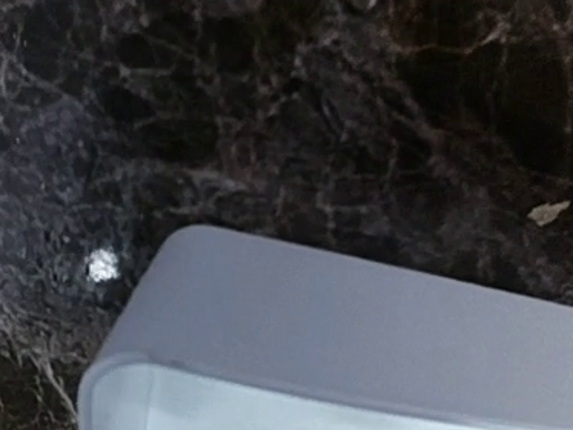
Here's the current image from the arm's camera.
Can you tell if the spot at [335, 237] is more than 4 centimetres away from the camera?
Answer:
Yep
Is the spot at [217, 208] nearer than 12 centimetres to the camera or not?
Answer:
Yep
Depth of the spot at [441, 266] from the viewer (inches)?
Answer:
Around 3.6 inches
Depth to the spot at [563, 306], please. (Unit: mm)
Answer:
Around 94 millimetres
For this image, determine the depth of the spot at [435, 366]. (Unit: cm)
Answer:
Around 6.6 centimetres
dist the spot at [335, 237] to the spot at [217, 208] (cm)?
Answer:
Around 2.1 centimetres
